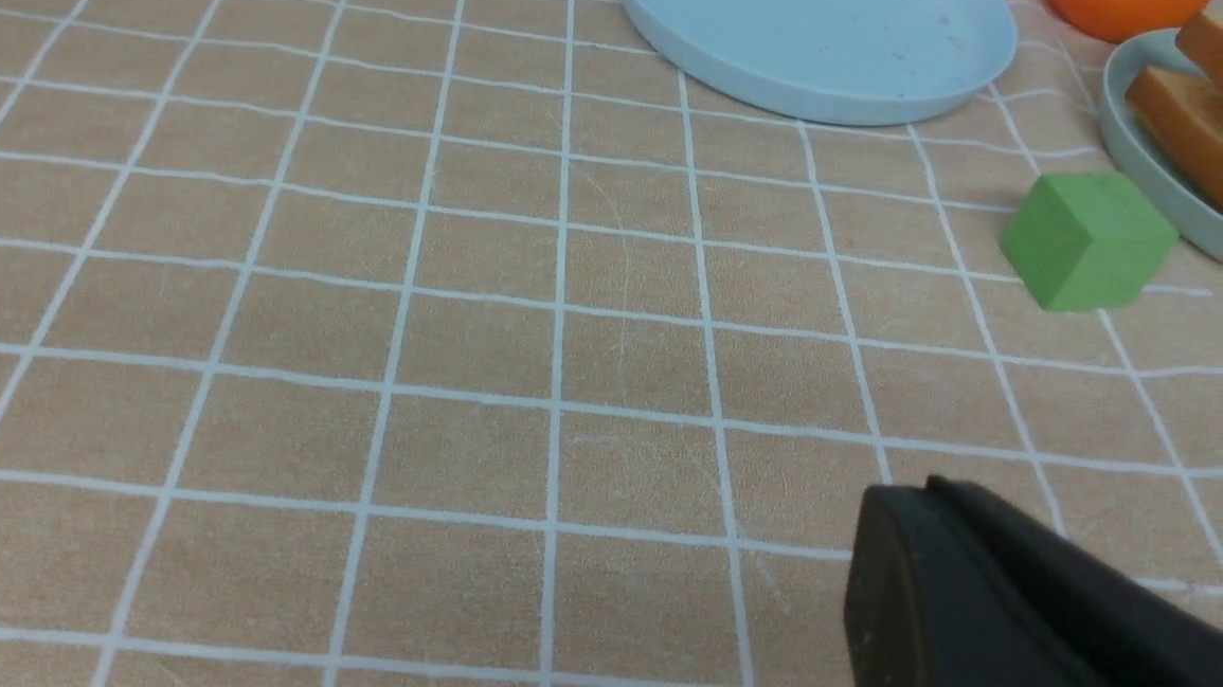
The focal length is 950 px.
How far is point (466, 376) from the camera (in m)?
0.279
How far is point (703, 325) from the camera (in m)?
0.308
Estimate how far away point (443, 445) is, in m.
0.262
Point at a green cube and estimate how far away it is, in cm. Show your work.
Position in the image: (1089, 238)
Edges: (1039, 302), (1130, 181)
Span in the image = sqrt((1130 - 1039)^2 + (302 - 181)^2) = 151 px
True span ≈ 5.3 cm
Distance = focal length * true span / span in the image = 950 * 5.3 / 151 = 33.3 cm
